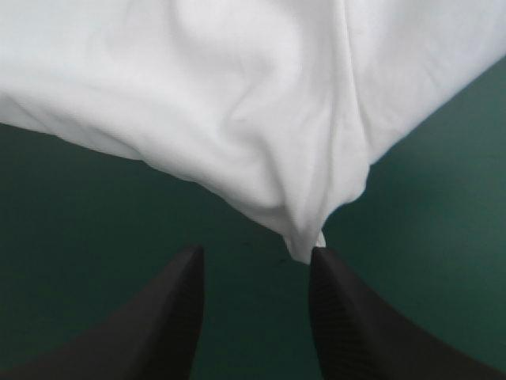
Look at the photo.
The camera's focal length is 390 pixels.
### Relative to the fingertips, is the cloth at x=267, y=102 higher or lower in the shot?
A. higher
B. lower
A

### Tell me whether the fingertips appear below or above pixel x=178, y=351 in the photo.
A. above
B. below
A

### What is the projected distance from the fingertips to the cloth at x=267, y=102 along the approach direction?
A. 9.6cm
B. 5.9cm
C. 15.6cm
B

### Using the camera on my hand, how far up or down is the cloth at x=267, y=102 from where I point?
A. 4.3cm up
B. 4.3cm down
A

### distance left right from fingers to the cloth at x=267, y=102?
0.5cm right.

